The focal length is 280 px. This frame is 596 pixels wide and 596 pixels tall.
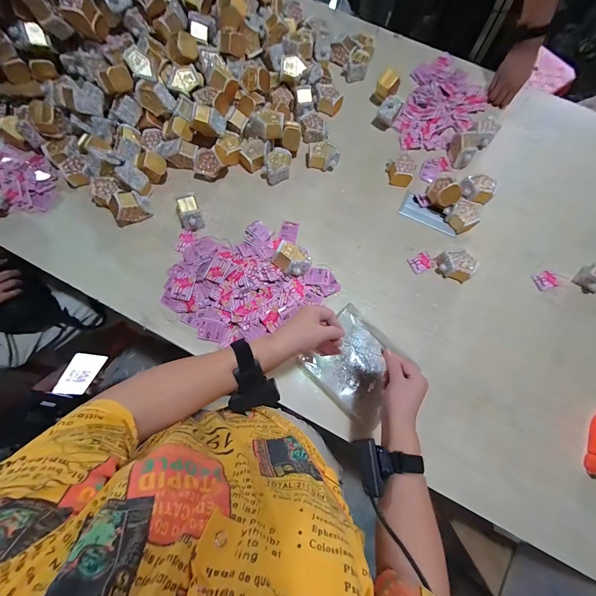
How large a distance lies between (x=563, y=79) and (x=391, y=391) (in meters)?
1.64

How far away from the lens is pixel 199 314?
2.096 feet

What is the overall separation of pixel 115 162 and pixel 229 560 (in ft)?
2.64

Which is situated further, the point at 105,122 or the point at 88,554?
the point at 105,122

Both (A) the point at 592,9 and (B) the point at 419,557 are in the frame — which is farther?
(A) the point at 592,9

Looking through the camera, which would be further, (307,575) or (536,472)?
(536,472)

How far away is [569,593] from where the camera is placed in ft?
1.98

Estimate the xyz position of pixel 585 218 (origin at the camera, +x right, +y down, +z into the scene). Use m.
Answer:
(0.713, -0.196, 0.706)

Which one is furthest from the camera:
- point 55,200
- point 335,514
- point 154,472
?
point 55,200

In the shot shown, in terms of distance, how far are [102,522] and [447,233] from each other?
815mm

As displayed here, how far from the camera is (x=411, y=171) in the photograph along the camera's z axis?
737 millimetres

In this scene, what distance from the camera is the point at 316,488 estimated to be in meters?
0.31

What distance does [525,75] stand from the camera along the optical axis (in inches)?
31.04

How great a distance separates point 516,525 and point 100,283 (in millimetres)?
1038

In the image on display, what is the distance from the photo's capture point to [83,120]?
2.343 ft

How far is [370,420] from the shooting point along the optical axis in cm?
60.0

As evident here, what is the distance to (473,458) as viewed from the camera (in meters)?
0.61

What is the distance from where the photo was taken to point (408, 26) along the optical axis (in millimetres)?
1404

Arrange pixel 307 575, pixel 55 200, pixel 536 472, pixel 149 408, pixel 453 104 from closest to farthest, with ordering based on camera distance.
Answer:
pixel 307 575
pixel 149 408
pixel 536 472
pixel 55 200
pixel 453 104

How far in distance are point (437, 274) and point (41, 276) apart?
104.0 cm

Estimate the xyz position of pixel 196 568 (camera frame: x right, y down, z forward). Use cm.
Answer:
(-6.8, 18.3, 19.3)

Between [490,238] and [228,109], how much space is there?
742 millimetres

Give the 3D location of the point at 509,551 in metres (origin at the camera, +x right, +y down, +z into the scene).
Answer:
(0.575, 0.687, 0.773)
